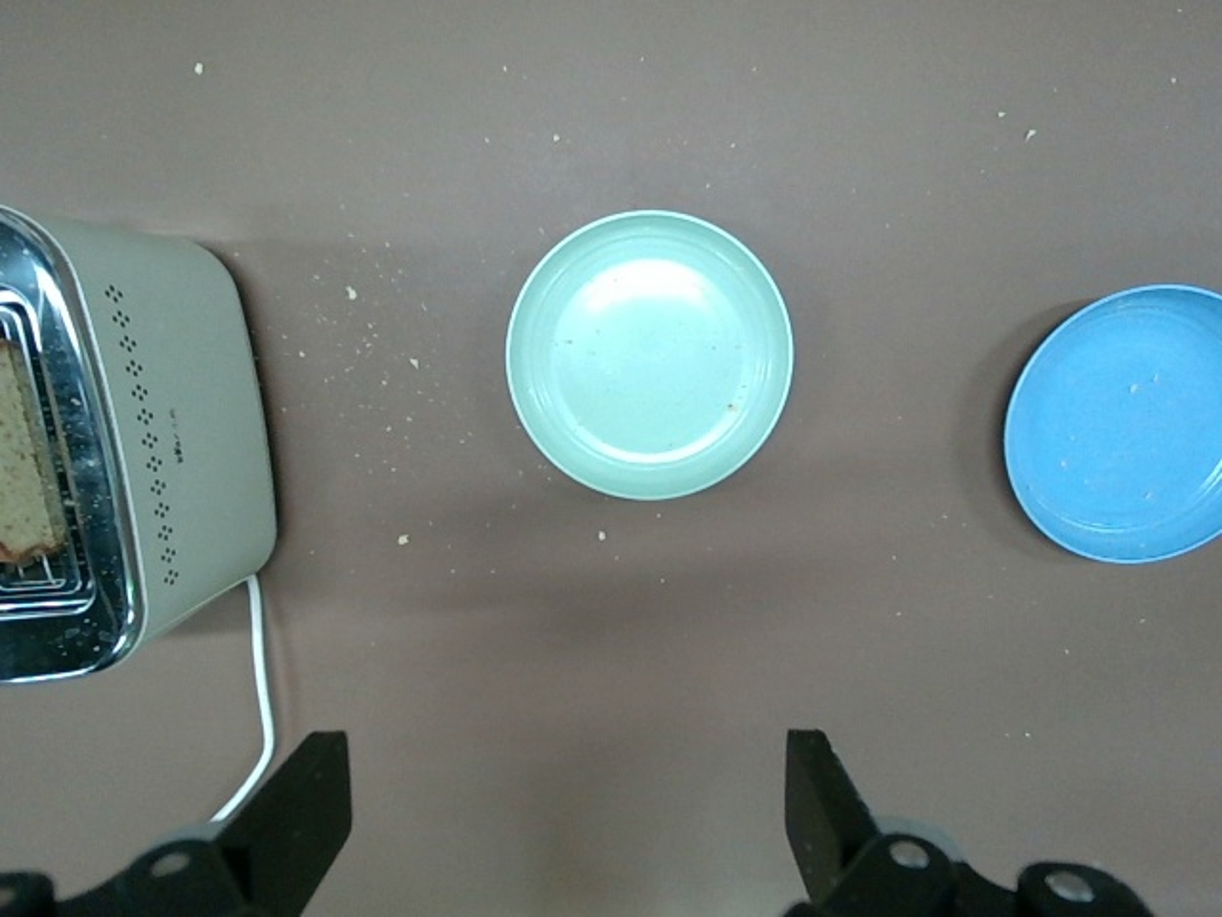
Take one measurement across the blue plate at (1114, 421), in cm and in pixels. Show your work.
True size ~ 18.8 cm
Edges: (1113, 297), (1113, 560)
Size in the image = 560 - 297 = 263 px
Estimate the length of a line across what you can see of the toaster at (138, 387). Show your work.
True size ~ 23.7 cm
Edges: (138, 234), (138, 644)
Size in the image = 644 - 234 = 410 px
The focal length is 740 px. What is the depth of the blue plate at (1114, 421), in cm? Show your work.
Distance from the camera = focal length * true size / size in the image = 740 * 18.8 / 263 = 52.9 cm
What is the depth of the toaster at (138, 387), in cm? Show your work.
Distance from the camera = focal length * true size / size in the image = 740 * 23.7 / 410 = 42.8 cm
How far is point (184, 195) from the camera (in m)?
0.52
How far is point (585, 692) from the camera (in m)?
0.58
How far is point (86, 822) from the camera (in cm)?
61.0
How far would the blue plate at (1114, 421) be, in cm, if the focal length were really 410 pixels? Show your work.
Distance from the camera = focal length * true size / size in the image = 410 * 18.8 / 263 = 29.3 cm
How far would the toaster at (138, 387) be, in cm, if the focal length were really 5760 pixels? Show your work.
Distance from the camera = focal length * true size / size in the image = 5760 * 23.7 / 410 = 333.0 cm
